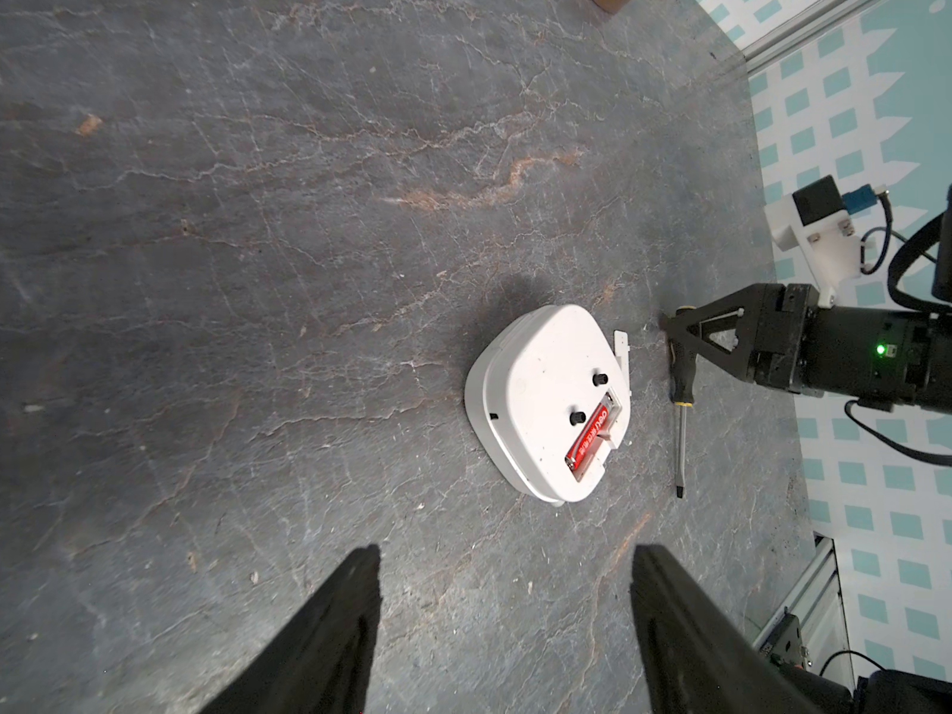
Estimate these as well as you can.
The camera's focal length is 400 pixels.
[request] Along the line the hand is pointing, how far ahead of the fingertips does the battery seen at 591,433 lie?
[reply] 120 millimetres more.
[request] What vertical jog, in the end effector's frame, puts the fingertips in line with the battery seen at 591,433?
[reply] Move 56 millimetres down.
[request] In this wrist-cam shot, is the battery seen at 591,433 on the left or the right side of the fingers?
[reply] Right, I think.
